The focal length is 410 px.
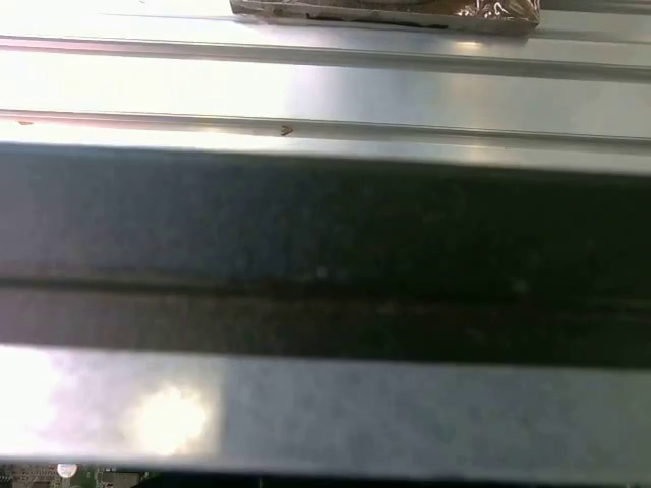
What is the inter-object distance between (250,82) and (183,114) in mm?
38

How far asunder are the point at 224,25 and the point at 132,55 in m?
0.050

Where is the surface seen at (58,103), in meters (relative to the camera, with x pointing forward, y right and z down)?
(0.205, -0.136, -0.075)

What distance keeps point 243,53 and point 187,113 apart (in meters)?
0.043

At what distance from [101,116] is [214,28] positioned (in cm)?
7.4

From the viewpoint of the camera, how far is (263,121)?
20.9cm

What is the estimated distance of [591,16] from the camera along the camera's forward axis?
215 millimetres

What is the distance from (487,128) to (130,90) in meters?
0.186

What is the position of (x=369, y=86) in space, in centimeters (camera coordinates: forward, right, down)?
(21.0, 2.4, -8.4)

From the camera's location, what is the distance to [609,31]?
214 mm

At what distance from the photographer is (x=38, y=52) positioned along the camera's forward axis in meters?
0.207

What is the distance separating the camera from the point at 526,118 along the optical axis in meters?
0.208

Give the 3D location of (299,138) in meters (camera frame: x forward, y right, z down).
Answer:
(0.207, -0.012, -0.056)

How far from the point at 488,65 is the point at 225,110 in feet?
0.460

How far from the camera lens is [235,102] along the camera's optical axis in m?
0.208

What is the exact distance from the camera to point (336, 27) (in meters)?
0.211

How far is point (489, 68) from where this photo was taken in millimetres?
211

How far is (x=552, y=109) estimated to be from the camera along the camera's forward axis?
20.9 centimetres
